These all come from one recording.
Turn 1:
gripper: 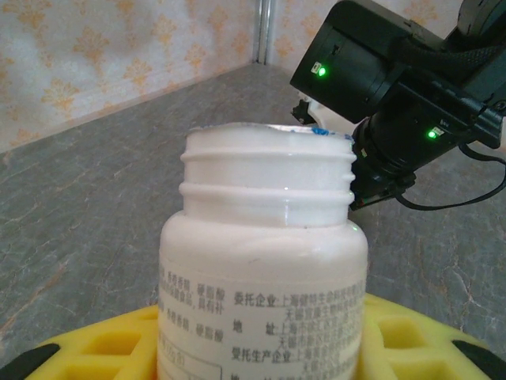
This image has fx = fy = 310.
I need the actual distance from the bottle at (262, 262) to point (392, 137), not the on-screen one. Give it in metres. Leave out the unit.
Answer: 0.206
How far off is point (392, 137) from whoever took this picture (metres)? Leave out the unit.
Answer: 0.224
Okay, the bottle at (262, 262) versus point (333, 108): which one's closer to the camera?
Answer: bottle at (262, 262)
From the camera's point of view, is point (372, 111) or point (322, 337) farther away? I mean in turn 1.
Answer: point (372, 111)
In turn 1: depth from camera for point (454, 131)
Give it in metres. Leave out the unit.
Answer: 0.191
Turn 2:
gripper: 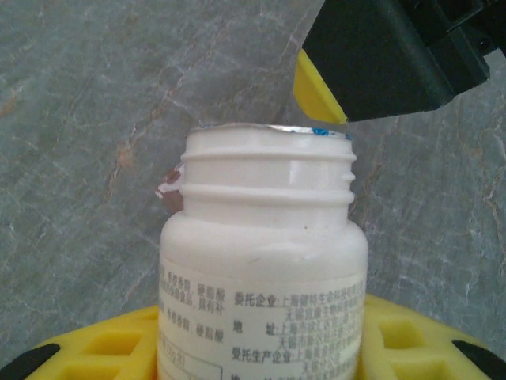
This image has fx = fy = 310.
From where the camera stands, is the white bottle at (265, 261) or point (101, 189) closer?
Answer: white bottle at (265, 261)
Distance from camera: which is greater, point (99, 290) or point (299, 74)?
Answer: point (99, 290)
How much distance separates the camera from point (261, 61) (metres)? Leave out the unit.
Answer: 0.284
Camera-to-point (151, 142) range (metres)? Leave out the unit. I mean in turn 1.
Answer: 0.471
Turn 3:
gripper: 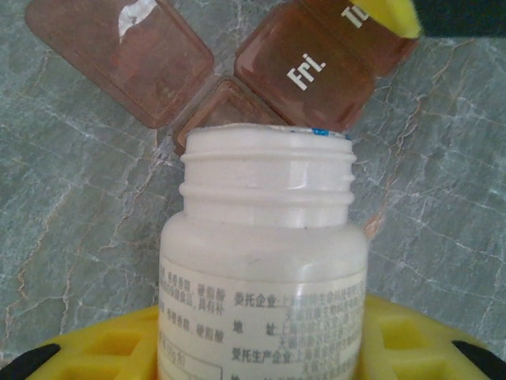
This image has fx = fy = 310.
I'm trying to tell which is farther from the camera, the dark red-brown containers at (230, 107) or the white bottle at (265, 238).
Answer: dark red-brown containers
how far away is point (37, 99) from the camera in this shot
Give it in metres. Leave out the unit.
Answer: 0.103
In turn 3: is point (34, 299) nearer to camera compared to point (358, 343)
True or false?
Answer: false
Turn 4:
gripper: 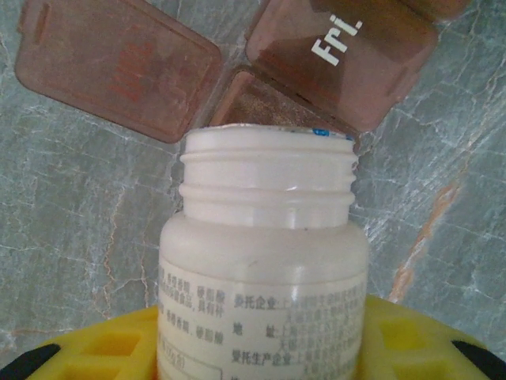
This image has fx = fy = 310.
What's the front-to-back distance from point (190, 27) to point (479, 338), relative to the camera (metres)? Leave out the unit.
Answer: 0.023
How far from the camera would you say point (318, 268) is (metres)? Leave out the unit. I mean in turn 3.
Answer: 0.056
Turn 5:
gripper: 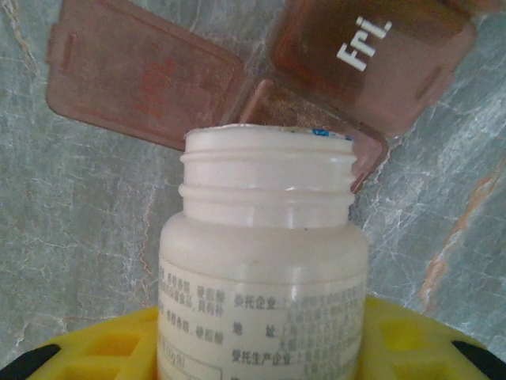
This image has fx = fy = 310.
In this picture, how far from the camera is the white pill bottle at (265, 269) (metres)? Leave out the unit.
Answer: 0.054
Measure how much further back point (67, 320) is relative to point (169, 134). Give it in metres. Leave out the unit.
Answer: 0.078
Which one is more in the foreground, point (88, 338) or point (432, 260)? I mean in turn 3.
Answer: point (88, 338)
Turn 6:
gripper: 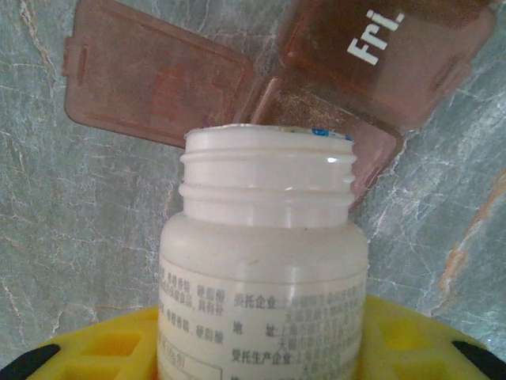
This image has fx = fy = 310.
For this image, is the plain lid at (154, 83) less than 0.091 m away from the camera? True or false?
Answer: true
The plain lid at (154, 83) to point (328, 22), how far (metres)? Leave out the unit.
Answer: 0.041
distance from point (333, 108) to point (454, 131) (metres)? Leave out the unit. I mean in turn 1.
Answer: 0.077
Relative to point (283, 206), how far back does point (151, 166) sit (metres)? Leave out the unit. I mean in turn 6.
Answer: 0.058
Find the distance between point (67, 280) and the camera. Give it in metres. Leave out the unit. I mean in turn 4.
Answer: 0.130
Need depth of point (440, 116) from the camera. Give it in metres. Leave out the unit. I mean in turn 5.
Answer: 0.092
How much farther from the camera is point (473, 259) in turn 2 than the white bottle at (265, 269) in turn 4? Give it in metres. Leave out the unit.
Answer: 0.162
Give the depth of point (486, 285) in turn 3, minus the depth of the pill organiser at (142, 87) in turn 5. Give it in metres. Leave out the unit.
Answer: 0.062
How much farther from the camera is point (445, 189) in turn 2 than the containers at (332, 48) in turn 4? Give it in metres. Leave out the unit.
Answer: 0.168
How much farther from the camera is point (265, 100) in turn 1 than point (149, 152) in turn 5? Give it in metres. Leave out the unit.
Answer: 0.493
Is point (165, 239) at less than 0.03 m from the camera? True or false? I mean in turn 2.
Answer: false
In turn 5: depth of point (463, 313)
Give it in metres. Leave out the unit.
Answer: 0.118
